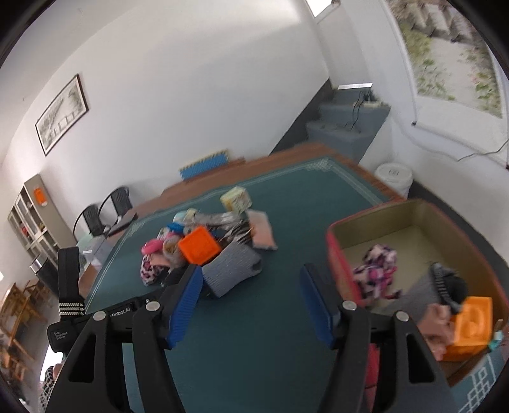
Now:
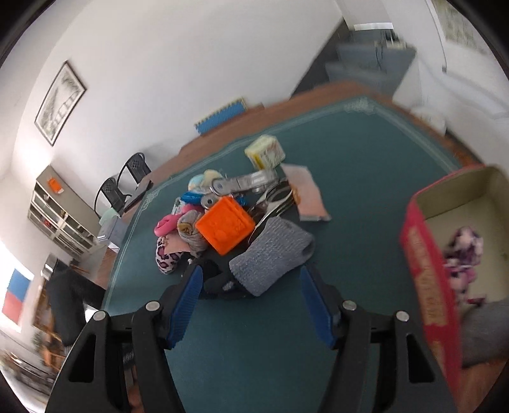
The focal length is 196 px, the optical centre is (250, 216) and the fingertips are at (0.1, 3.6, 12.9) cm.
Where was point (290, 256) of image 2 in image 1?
[242, 268]
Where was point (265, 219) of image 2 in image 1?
[228, 245]
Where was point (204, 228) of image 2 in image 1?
[184, 247]
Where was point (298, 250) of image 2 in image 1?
[248, 265]
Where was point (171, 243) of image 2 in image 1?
[154, 260]
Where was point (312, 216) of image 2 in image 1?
[262, 245]
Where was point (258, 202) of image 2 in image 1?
[225, 235]
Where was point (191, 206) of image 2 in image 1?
[175, 232]
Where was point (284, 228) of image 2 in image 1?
[239, 248]
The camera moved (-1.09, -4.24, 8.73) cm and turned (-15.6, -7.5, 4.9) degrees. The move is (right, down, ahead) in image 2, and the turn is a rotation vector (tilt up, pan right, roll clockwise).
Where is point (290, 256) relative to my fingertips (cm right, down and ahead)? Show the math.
Match in image 1: (242, 268)
Lens distortion: small
Without the rotation = (242, 268) rotated by (15.6, 7.5, -4.9) degrees = (270, 213)
Disparity in y = 213 − 256 = -43 px
Pixels from centre = 213 − 216 = -3 px
Depth = (focal length × move down − pixels from centre × move ahead) ÷ disparity = (196 × (-4.24) − (-3) × 8.73) ÷ (-43) = (-831.04 − (-26.19)) ÷ (-43) = -804.85 ÷ (-43) = 18.7 cm
Right of the camera = (x − centre x) × depth ÷ focal length = (290 − 250) × 18.7 ÷ 196 = 3.8 cm
Down from the camera = (y − centre y) × depth ÷ focal length = (256 − 216) × 18.7 ÷ 196 = 3.8 cm
From the fingertips = (right, down, depth) − fingertips = (3.8, 3.8, 18.7) − (0.1, 3.6, 12.9) = (3.7, 0.2, 5.8) cm
Between the fingers? no
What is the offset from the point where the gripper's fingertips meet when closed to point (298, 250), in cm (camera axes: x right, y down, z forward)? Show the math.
Match in image 1: (248, 265)
Lens distortion: small
Without the rotation = (248, 265) rotated by (15.6, 7.5, -4.9) degrees = (275, 210)
Disparity in y = 210 − 250 = -40 px
Pixels from centre = 210 − 216 = -6 px
Depth = (focal length × move down − pixels from centre × move ahead) ÷ disparity = (196 × (-4.24) − (-6) × 8.73) ÷ (-40) = (-831.04 − (-52.38)) ÷ (-40) = -778.66 ÷ (-40) = 19.5 cm
Right of the camera ≈ 4.9 cm
Down from the camera ≈ 3.5 cm
From the fingertips = (right, down, depth) − fingertips = (4.9, 3.5, 19.5) − (0.1, 3.6, 12.9) = (4.8, -0.1, 6.6) cm
Between the fingers? no
